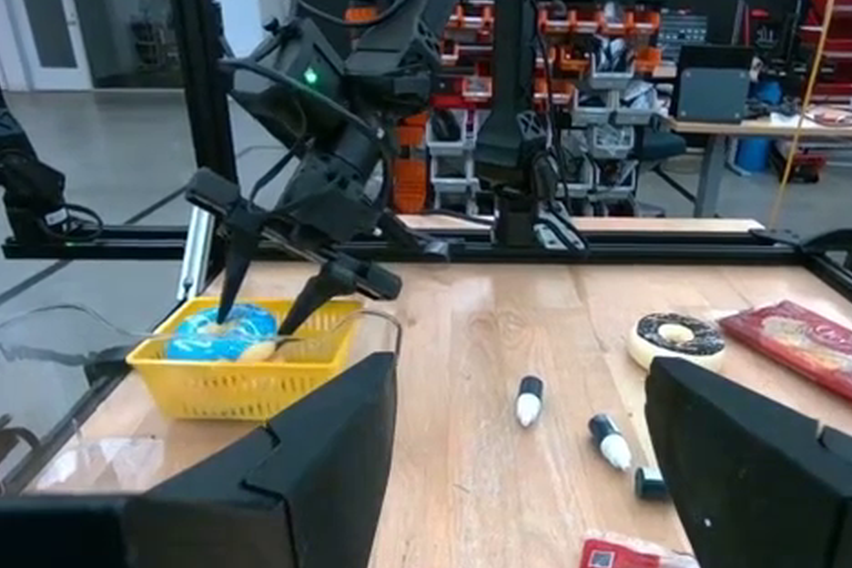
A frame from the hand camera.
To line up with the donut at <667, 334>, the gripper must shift right.
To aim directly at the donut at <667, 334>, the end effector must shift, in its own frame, down.
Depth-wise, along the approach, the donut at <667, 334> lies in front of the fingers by 37.5 cm.
